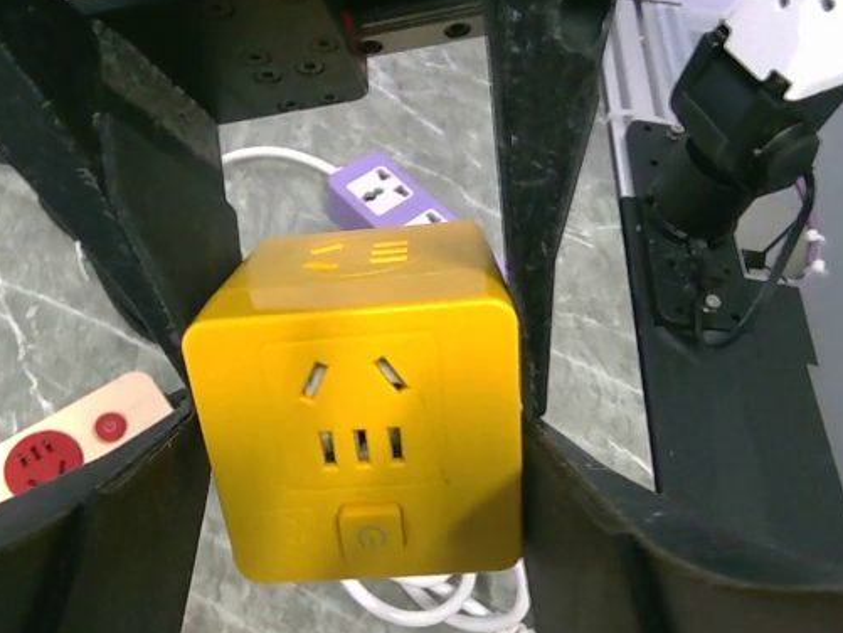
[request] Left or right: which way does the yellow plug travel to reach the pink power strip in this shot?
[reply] left
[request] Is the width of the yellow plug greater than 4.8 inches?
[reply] No.
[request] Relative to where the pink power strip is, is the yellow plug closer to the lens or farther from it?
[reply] closer
